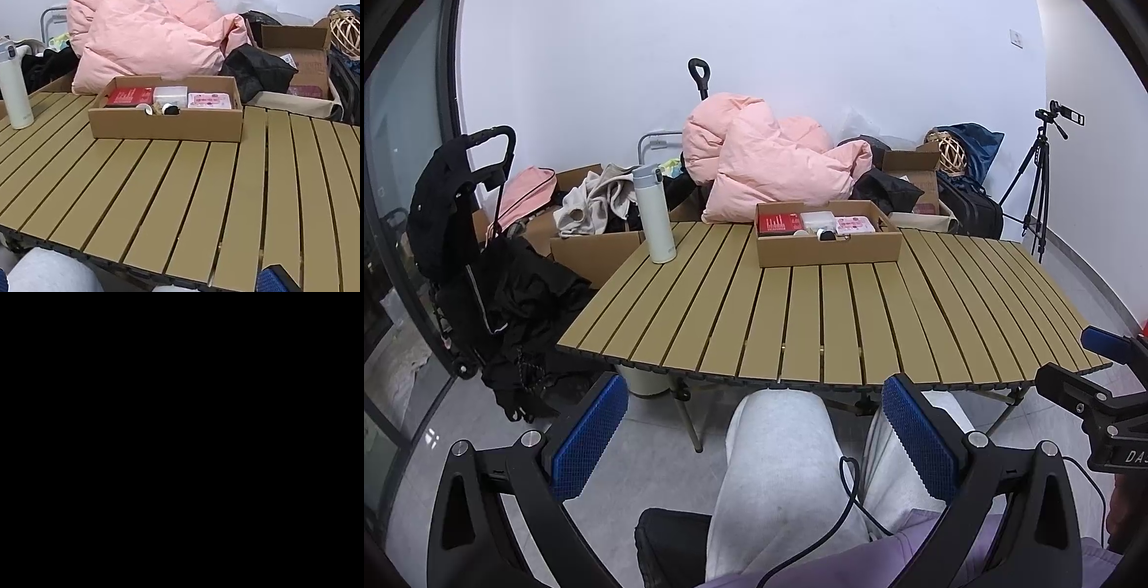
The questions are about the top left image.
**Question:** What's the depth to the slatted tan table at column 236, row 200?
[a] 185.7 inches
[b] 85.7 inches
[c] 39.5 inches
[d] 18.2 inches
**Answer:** [d]

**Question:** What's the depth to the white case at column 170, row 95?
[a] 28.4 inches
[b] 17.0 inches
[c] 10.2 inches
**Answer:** [a]

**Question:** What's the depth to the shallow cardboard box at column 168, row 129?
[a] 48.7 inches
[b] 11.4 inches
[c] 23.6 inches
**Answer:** [c]

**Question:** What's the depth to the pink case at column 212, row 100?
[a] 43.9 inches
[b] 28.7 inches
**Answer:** [b]

